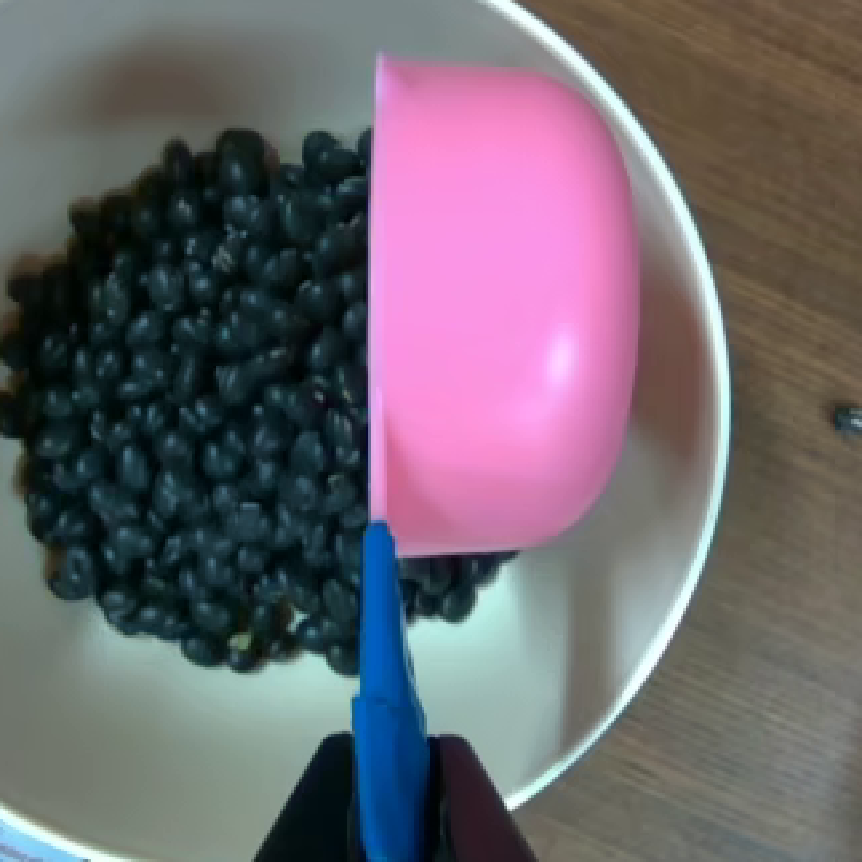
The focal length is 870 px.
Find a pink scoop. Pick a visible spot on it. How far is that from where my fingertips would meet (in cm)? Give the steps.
Where the fingertips would meet: pixel (397, 777), depth ~ 9.5 cm
Pink scoop: pixel (505, 238), depth ~ 11.6 cm
Ahead = object depth - fingertip depth = 11.6 - 9.5 = 2.1 cm
Right of the fingertips ~ 1.4 cm
Down from the fingertips ~ -6.4 cm
Distance = sqrt(ahead**2 + right**2 + down**2) = sqrt(2.1**2 + 1.4**2 + (-6.4)**2) = 6.9 cm
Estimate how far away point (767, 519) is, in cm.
25.9
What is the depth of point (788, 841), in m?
0.263
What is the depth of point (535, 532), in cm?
12.9
